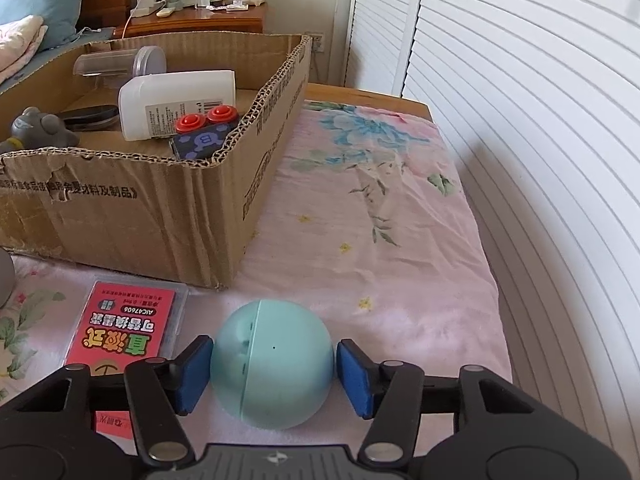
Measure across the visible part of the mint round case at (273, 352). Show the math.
Real size ≈ 4.8 cm
Edge pixels: (265, 429), (279, 300)
Apparent size = √((279 − 265)² + (429 − 300)²) = 130 px
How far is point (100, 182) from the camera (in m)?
0.139
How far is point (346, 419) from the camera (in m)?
0.140
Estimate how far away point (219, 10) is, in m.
1.002
